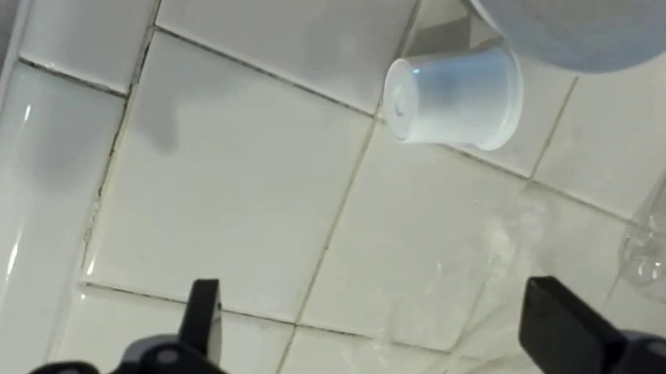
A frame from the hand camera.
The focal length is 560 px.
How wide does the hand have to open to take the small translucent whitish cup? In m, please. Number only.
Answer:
0.040
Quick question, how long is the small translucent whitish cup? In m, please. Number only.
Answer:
0.059
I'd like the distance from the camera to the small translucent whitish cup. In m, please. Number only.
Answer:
0.237
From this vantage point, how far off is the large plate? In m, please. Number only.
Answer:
0.266
